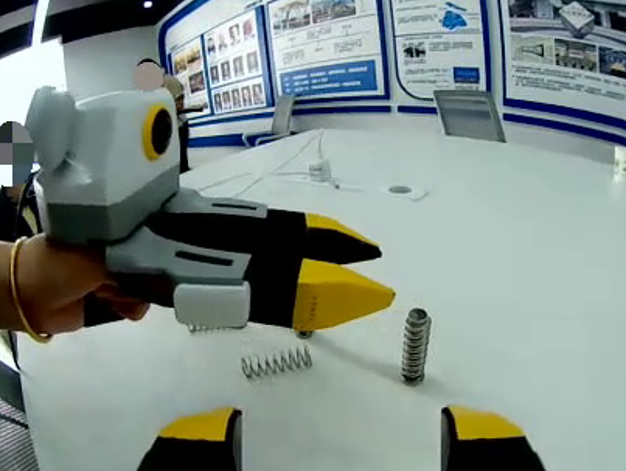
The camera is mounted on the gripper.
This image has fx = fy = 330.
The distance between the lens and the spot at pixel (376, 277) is 0.32m.
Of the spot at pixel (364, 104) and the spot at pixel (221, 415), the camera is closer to the spot at pixel (221, 415).
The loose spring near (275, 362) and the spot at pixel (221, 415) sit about 0.14m from each other.
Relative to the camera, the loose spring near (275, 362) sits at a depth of 0.23m.
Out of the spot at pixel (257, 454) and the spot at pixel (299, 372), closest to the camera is the spot at pixel (257, 454).
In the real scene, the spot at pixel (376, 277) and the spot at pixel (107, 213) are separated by 0.25m, point to point.
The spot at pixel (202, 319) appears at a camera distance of 0.13m.
